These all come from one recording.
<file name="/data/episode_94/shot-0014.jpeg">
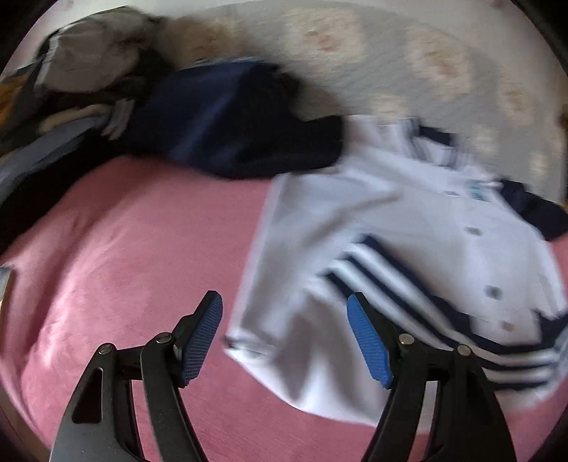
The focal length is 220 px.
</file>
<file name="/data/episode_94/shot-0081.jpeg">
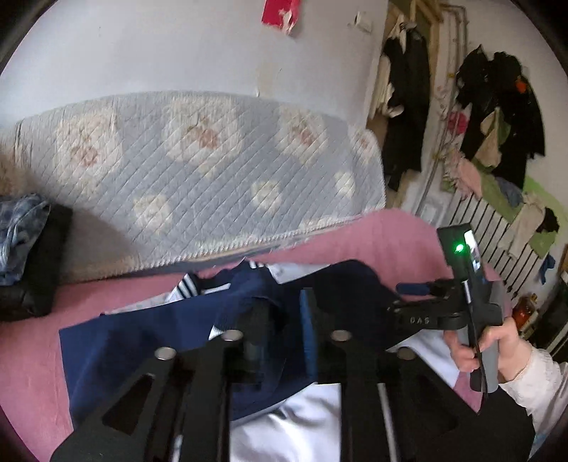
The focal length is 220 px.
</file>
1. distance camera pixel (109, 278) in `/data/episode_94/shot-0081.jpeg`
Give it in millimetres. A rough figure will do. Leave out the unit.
332
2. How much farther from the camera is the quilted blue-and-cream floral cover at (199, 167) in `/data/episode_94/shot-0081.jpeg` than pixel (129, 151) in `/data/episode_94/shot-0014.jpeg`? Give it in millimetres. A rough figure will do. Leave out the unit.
122
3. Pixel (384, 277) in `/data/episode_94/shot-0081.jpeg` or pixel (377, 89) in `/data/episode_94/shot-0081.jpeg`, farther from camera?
pixel (377, 89) in `/data/episode_94/shot-0081.jpeg`
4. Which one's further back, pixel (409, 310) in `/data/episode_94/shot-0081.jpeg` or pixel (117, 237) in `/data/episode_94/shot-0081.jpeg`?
pixel (117, 237) in `/data/episode_94/shot-0081.jpeg`
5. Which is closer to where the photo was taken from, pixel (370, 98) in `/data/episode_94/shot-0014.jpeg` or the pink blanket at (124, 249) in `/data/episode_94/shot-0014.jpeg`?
pink blanket at (124, 249) in `/data/episode_94/shot-0014.jpeg`
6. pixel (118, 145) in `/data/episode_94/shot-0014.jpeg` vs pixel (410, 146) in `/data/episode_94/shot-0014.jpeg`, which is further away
pixel (410, 146) in `/data/episode_94/shot-0014.jpeg`
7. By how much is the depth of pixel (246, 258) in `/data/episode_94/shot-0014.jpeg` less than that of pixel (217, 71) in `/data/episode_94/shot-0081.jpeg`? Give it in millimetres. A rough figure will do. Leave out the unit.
247
